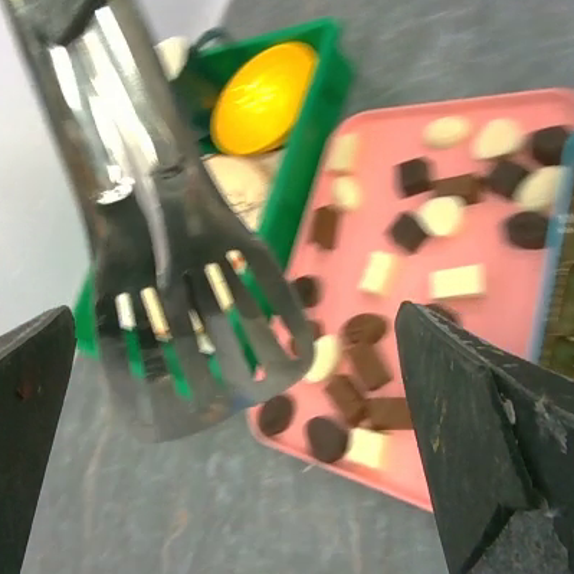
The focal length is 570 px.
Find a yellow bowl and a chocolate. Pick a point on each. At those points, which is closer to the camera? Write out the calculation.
Yellow bowl: pixel (259, 101), depth ~ 58.4 cm
Chocolate: pixel (327, 439), depth ~ 41.0 cm
Compare the depths: 41.0 < 58.4
Answer: chocolate
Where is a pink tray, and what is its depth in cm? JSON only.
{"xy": [499, 317], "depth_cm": 37.9}
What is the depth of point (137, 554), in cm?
50.9
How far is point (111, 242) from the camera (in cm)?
16.9
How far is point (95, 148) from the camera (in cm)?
16.4
